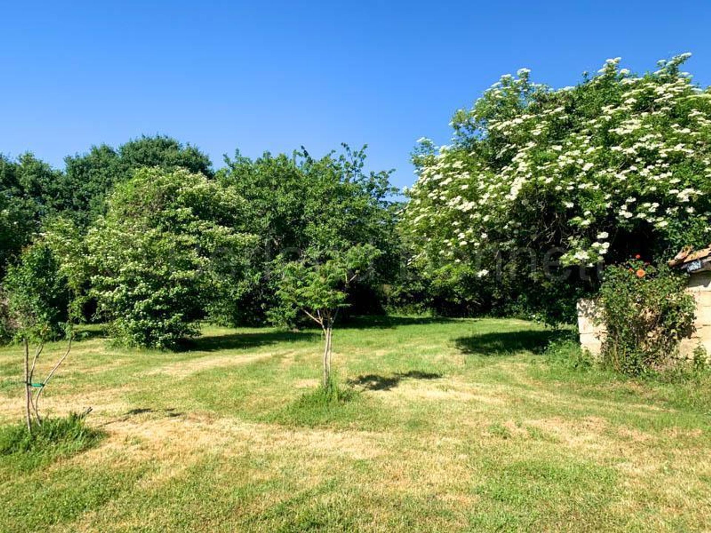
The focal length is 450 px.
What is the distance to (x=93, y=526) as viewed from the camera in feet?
11.6

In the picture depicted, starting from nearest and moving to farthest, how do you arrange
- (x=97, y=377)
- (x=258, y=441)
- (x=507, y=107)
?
(x=258, y=441) < (x=97, y=377) < (x=507, y=107)

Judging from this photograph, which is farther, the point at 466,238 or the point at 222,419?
the point at 466,238

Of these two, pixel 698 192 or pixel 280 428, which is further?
pixel 698 192

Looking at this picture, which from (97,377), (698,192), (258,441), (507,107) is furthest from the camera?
(507,107)

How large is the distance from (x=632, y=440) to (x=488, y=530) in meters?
2.98

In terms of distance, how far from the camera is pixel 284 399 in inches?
289

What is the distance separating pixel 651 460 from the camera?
15.6ft

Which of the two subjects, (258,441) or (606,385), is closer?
(258,441)

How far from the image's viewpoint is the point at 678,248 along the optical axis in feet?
26.9

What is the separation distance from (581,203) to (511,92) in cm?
462

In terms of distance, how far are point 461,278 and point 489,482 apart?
711 cm

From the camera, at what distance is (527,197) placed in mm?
9188

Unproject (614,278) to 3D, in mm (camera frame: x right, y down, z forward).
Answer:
(4904, 221, 8445)

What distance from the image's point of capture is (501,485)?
4.18 metres

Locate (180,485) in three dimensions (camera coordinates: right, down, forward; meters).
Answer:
(-1.65, 2.06, 4.21)

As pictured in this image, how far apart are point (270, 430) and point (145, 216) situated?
1174cm

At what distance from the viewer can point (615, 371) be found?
27.6 ft

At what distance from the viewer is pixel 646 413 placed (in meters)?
6.43

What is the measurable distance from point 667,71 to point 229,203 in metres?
14.2

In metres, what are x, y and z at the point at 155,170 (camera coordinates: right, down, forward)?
(-7.13, -3.41, 15.91)

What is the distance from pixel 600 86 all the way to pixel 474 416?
29.3ft

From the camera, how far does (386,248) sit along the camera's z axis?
20.7 m
